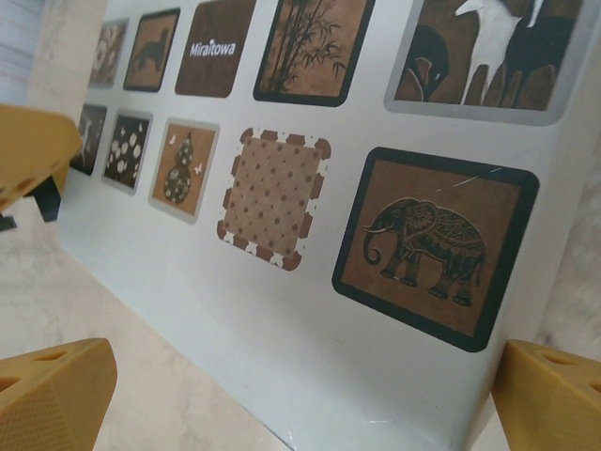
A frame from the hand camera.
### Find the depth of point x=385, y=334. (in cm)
8.8 cm

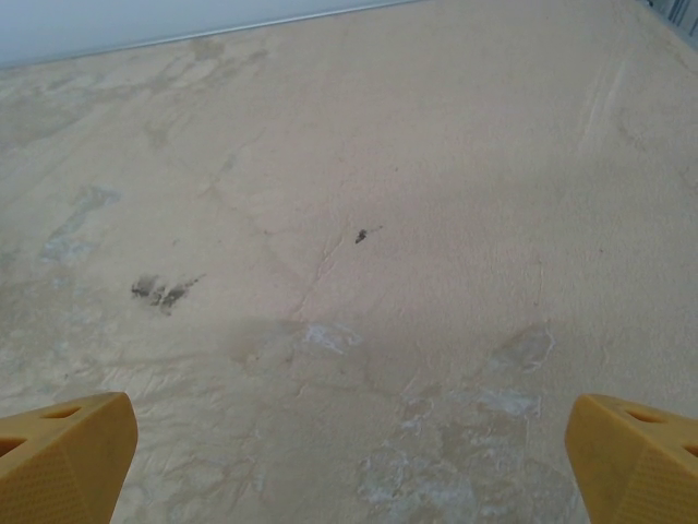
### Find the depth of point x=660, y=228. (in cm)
18.9 cm

